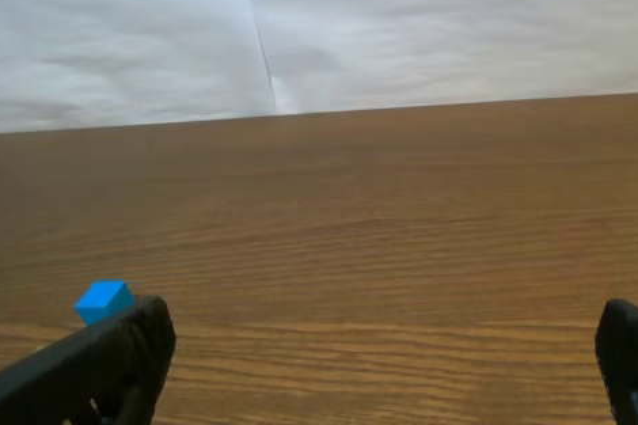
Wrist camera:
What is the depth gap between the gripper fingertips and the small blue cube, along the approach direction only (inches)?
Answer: 7.0 in
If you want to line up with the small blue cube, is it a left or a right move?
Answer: Left
